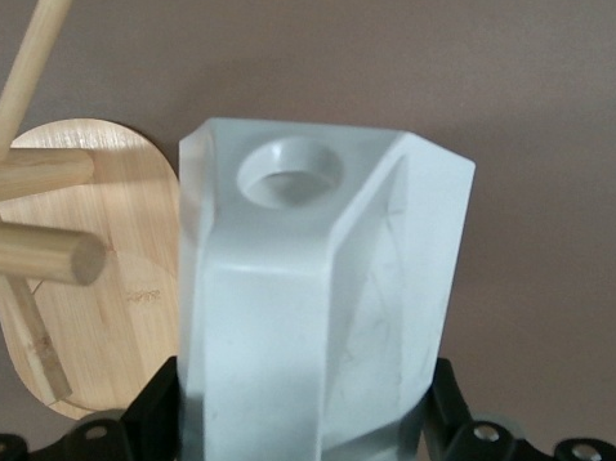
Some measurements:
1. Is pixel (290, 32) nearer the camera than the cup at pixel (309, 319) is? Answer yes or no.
no
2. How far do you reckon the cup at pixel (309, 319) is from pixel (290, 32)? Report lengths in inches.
The estimated distance from pixel (290, 32) to the cup at pixel (309, 319) is 11.8 in.
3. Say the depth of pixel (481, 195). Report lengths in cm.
Looking through the camera, pixel (481, 195) is about 39.8 cm away.
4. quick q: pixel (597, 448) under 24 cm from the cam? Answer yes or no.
yes
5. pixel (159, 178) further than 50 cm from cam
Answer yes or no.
no
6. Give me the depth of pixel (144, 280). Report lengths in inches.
From where the picture was taken, pixel (144, 280) is about 14.3 in away.
